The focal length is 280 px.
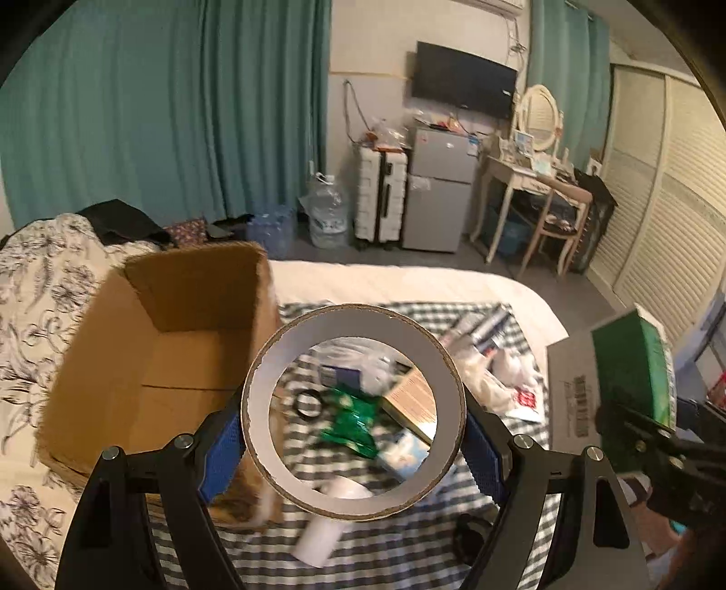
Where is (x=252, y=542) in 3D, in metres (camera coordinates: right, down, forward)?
(-0.100, 0.231, 0.194)

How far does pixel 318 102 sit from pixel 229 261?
178.1 centimetres

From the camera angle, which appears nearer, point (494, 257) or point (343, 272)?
point (343, 272)

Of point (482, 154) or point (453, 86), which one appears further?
point (482, 154)

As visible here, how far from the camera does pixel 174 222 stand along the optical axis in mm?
1508

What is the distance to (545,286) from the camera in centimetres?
157.7

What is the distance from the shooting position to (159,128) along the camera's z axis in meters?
1.071

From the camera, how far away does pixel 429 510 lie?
0.226 meters

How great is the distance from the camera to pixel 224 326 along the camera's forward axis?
374mm

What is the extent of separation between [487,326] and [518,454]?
28.7 centimetres

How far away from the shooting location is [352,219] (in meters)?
1.711

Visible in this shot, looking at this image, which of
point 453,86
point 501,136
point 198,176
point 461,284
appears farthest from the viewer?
point 198,176

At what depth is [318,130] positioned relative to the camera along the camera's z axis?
1.611 m

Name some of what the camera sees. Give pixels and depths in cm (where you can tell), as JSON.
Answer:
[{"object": "checked cloth", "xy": [389, 545], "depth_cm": 19.8}, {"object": "fridge", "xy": [435, 199], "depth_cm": 151.1}, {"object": "green packet", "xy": [349, 422], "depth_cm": 28.1}, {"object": "open cardboard box", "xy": [150, 344], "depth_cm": 33.9}, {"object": "white cylinder", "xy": [322, 535], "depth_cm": 19.3}, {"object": "floral quilt", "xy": [32, 290]}]

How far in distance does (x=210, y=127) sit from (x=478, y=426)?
7.305ft

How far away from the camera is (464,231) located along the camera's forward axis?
6.524 ft

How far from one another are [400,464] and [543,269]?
2.090 metres

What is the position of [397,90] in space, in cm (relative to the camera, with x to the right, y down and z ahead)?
(29.1, -142.8, 138.0)
